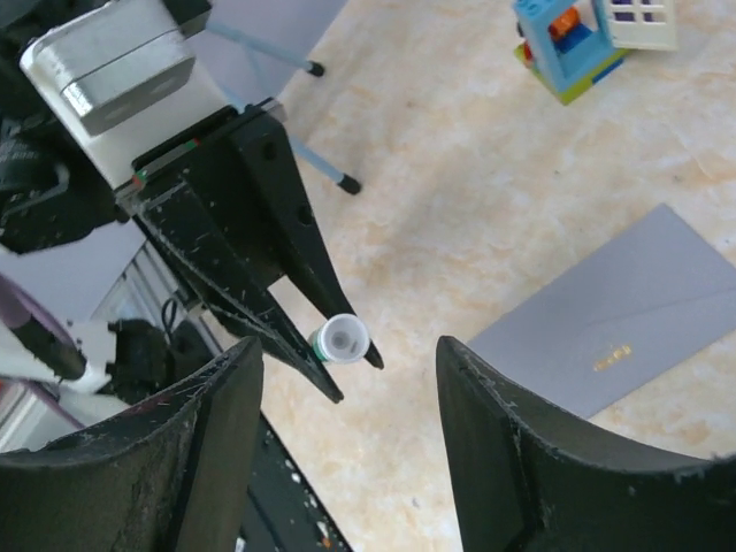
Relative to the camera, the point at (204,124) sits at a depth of 20.5 cm.
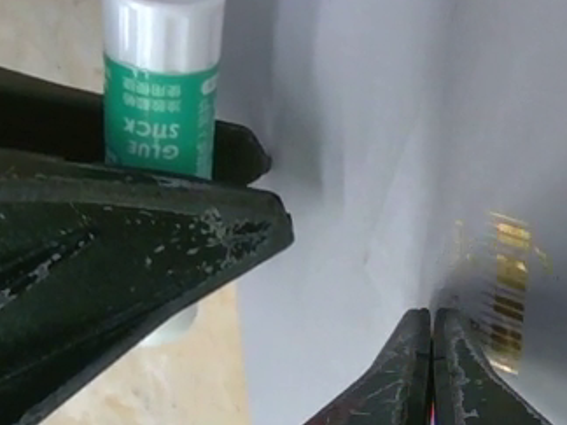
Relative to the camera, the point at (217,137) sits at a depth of 16.6 cm.
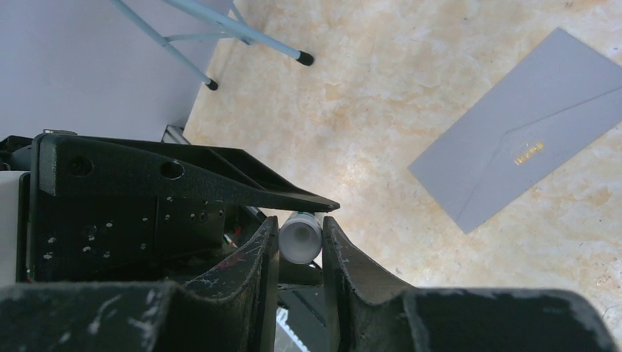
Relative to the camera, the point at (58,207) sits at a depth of 12.6 cm.
